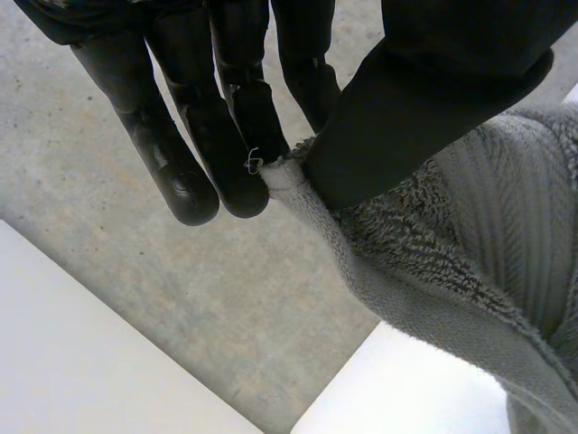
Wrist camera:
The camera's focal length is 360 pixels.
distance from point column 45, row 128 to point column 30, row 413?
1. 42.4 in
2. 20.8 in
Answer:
2
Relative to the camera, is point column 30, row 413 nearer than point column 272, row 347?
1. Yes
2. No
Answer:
1
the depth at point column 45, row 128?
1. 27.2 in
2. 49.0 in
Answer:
1
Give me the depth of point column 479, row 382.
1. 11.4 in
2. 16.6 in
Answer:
2
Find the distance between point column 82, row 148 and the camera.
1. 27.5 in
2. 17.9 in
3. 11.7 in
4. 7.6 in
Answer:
1
